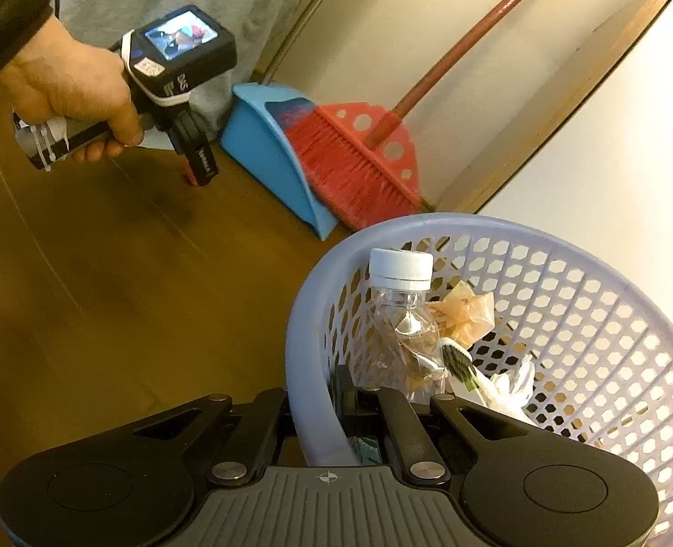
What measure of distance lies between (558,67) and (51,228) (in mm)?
760

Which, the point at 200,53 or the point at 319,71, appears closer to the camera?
the point at 200,53

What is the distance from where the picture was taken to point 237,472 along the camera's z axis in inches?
1.99

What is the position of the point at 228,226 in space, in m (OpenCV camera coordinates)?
(-0.109, -0.049, 0.327)

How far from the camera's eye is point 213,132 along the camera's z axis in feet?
1.392

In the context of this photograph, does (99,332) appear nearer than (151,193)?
Yes

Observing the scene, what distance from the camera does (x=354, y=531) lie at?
39mm

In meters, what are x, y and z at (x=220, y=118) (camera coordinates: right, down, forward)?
(-0.158, -0.218, 0.412)

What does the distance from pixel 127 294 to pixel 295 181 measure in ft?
0.838

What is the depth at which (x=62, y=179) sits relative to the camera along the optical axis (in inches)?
9.17

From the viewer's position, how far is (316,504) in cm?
4.5

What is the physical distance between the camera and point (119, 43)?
6.72 inches

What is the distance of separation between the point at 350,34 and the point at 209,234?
0.542 meters

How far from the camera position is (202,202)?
328 mm

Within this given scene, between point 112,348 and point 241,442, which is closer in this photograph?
point 241,442

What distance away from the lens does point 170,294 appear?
23.8cm

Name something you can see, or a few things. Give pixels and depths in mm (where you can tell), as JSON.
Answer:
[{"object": "clear bottle", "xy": [401, 314]}, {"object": "basket", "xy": [554, 250], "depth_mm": 192}]

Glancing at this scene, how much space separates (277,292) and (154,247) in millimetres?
120
